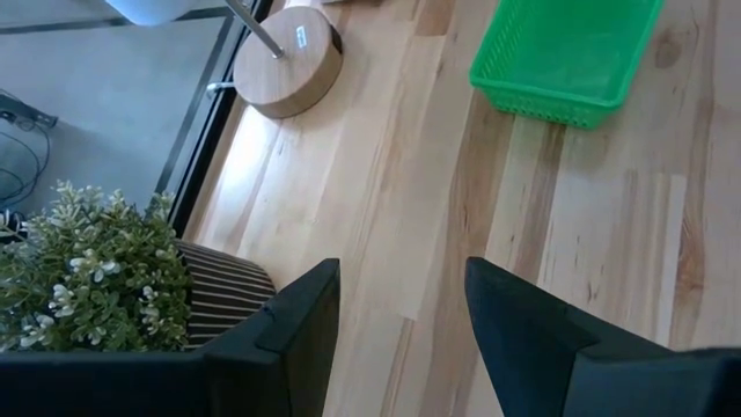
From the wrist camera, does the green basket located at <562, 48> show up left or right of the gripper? right
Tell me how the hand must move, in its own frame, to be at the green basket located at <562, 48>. right: 16.7 cm, up: 8.1 cm, forward: 28.6 cm
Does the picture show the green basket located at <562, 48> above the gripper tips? yes
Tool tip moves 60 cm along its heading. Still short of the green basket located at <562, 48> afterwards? no
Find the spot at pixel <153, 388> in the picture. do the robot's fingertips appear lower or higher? higher
